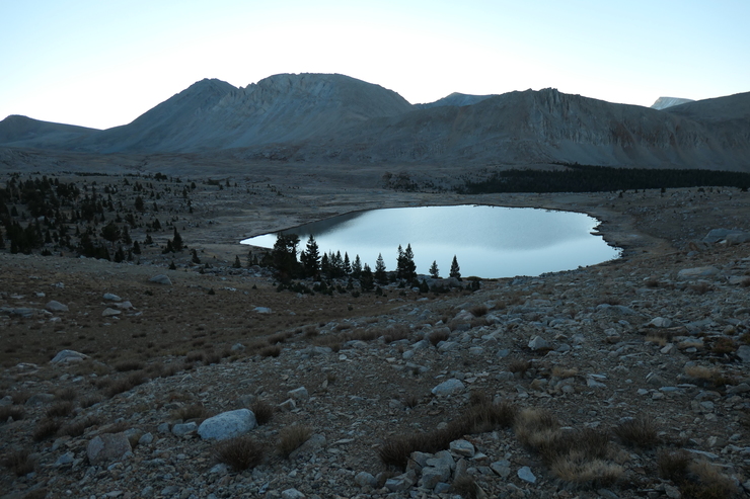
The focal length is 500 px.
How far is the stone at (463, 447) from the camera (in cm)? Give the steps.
Endpoints: (449, 443), (475, 451)
True span: about 24.0 cm
Apparent span = sqrt((475 - 449)^2 + (451 - 443)^2) = 27 px
Distance from the camera = focal length * true span / apparent span = 500 * 24.0 / 27 = 444.4 cm
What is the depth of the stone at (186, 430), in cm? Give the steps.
Endpoints: (171, 431), (197, 427)
True span: about 25.1 cm
Apparent span = sqrt((197 - 171)^2 + (431 - 427)^2) = 26 px
Distance from the camera = focal length * true span / apparent span = 500 * 25.1 / 26 = 482.7 cm
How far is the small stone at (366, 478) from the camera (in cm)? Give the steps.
Endpoints: (354, 479), (376, 479)
True span: about 17.7 cm
Apparent span = 376 - 354 = 22 px
Distance from the camera = focal length * true span / apparent span = 500 * 17.7 / 22 = 402.3 cm
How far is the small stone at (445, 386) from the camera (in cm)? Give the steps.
Endpoints: (431, 392), (462, 382)
True span: about 38.0 cm
Apparent span = sqrt((462 - 431)^2 + (392 - 382)^2) = 33 px
Distance from the camera = focal length * true span / apparent span = 500 * 38.0 / 33 = 575.8 cm
